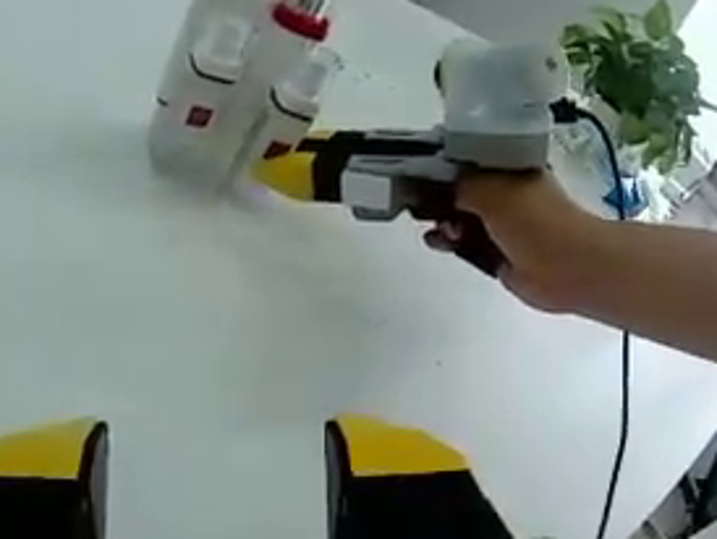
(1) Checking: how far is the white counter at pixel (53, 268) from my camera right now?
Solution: 25.1 cm.
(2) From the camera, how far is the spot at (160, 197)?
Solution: 33.1 cm.
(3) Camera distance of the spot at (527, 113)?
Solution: 29.5 cm.
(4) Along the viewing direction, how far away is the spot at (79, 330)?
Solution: 24.0 cm.
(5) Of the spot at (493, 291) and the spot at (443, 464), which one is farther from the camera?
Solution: The spot at (493, 291).
